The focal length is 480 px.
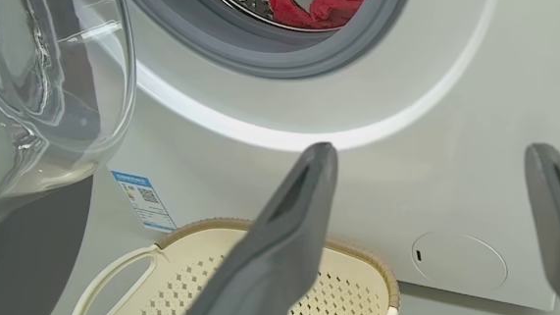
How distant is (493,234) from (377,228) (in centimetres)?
13.1

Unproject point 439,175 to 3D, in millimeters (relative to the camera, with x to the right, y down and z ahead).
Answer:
(150, 17, 440)

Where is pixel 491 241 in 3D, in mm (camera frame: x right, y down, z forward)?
(216, 89, 464)

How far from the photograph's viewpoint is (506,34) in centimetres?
32.8

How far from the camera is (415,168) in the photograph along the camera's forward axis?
1.475ft

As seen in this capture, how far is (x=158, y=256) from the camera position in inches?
22.14

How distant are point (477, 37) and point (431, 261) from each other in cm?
28.1

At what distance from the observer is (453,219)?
469 mm

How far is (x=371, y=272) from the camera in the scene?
47.0 centimetres

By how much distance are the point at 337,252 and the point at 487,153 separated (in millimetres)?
186

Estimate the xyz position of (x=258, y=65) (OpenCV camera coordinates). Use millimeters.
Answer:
(-20, -90, 487)

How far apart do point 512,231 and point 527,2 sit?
23.7cm

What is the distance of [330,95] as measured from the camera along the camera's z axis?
0.47m

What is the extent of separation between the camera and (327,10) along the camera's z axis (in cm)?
49.4

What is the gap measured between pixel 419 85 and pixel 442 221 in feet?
0.51

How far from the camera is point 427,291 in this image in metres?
0.59

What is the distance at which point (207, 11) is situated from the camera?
54.3cm
